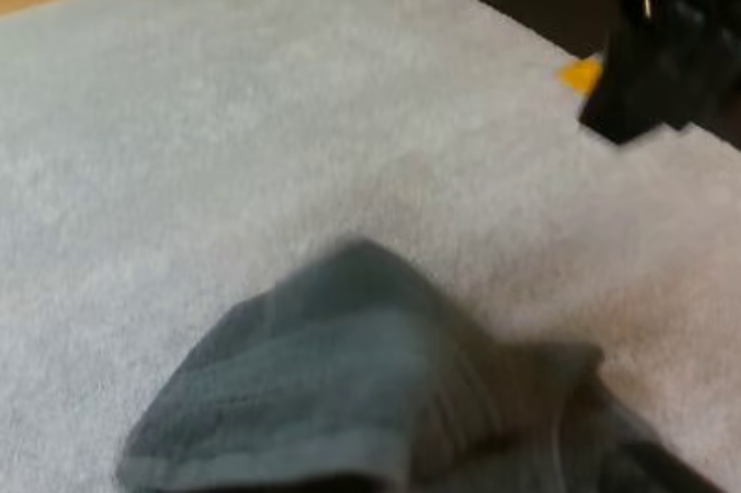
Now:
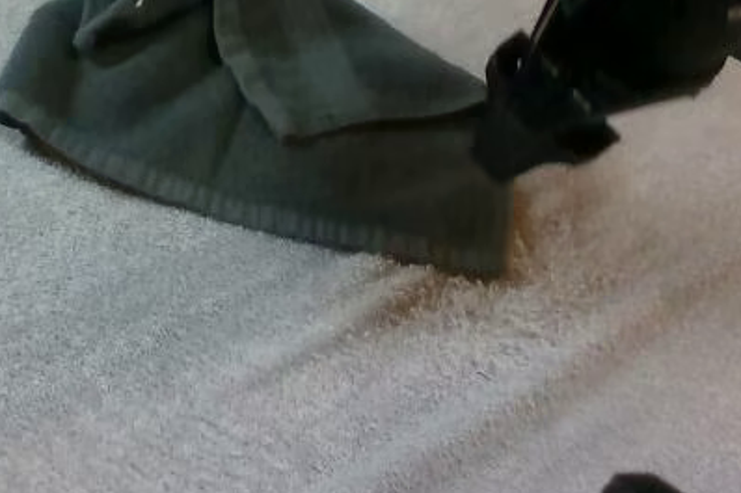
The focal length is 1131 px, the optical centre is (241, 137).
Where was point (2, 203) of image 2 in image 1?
[64, 357]
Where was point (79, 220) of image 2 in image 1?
[138, 372]
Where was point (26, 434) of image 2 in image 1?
out of view
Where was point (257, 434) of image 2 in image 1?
out of view
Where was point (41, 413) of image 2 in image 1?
out of view
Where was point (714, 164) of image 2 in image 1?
out of view
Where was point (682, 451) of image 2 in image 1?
out of view
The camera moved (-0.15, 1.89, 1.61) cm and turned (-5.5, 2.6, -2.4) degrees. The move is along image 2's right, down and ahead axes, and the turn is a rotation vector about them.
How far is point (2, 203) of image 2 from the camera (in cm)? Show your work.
Same point in image 1: (64, 357)
Lens distortion: small
Corrected for the turn = (64, 357) rotated by (5.5, -2.6, 2.4) degrees = (7, 239)
Disparity in y = 239 - 203 = 36 px
Pixels from centre = 239 - 137 = 102 px
Depth = (focal length × move down - pixels from centre × move ahead) / disparity = (1131 × 1.89 - 102 × 1.61) / 36 = (2137.59 - 164.22) / 36 = 1973.37 / 36 = 54.8 cm
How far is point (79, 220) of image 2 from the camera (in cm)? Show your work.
Same point in image 1: (138, 372)
Lens distortion: small
Corrected for the turn = (138, 372) rotated by (5.5, -2.6, 2.4) degrees = (80, 256)
Disparity in y = 256 - 220 = 36 px
Pixels from centre = 256 - 137 = 119 px
Depth = (focal length × move down - pixels from centre × move ahead) / disparity = (1131 × 1.89 - 119 × 1.61) / 36 = (2137.59 - 191.59) / 36 = 1946 / 36 = 54.1 cm
